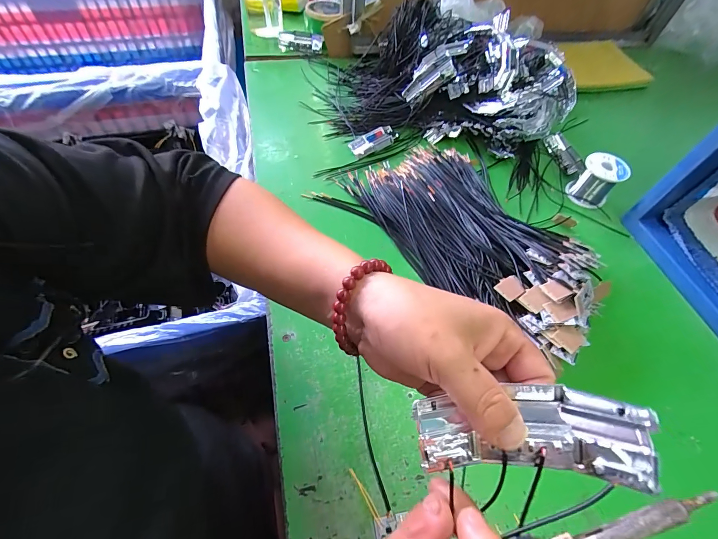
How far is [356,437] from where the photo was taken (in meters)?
0.346

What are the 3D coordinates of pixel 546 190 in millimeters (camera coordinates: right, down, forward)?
(313, -131, 569)

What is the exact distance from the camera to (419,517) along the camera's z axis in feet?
0.544

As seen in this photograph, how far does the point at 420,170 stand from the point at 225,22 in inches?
36.18

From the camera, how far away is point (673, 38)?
2.850 feet

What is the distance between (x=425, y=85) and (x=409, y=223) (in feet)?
0.910

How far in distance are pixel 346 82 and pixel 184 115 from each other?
0.400 metres

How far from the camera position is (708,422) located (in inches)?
14.58

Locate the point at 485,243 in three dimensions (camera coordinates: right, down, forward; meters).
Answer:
(0.171, -0.035, 0.462)

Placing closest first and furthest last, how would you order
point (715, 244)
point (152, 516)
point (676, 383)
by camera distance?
point (152, 516)
point (676, 383)
point (715, 244)

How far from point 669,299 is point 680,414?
0.157 metres

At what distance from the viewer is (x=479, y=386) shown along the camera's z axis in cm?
16.0

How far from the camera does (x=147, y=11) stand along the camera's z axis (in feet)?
3.926

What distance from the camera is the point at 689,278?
1.524 ft

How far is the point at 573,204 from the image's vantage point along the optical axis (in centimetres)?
55.6

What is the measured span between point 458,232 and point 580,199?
0.252 meters

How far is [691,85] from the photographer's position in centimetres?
81.3

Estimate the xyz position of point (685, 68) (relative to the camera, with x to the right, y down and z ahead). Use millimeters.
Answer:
(815, -500, 852)

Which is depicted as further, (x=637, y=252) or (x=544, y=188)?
(x=544, y=188)

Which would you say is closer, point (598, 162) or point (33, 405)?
point (33, 405)

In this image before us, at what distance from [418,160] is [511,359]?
45.6 centimetres

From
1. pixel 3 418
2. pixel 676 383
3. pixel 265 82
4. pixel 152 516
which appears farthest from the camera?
pixel 265 82

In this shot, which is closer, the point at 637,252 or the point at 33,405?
the point at 33,405
